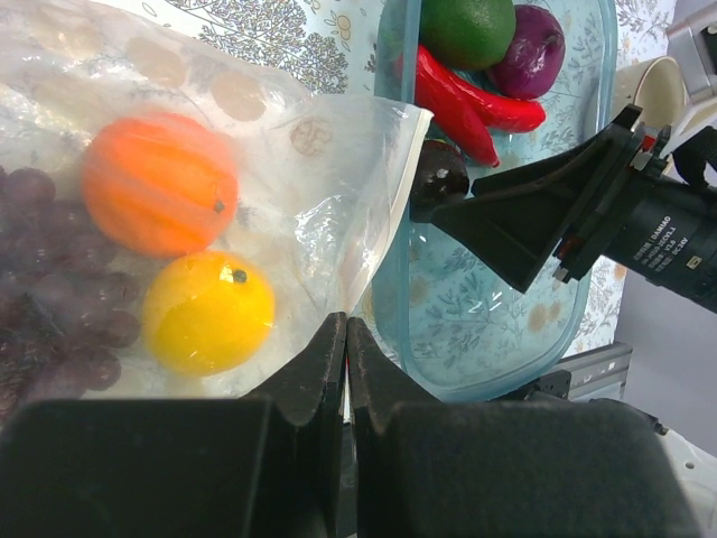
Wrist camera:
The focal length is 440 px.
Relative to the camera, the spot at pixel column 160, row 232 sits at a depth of 212 mm.
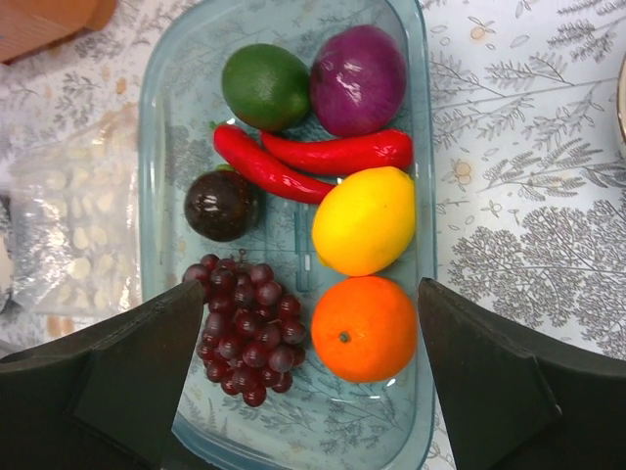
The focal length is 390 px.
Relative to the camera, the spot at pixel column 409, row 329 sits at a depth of 253 mm.
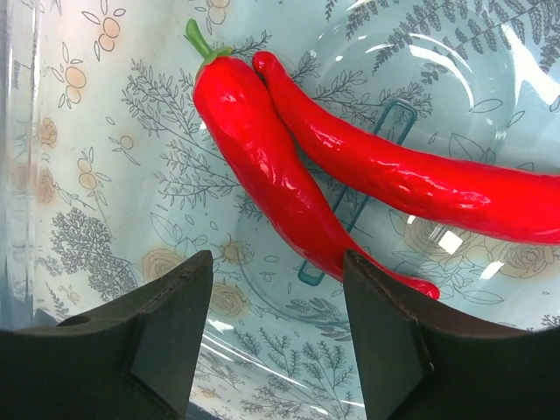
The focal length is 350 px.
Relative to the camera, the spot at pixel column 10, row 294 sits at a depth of 276 mm.
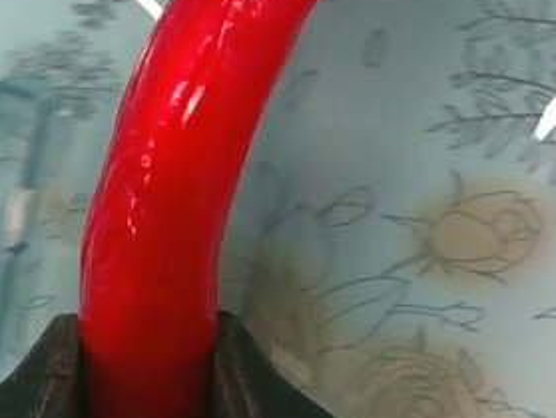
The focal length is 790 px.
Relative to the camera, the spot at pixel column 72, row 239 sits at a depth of 161 mm.
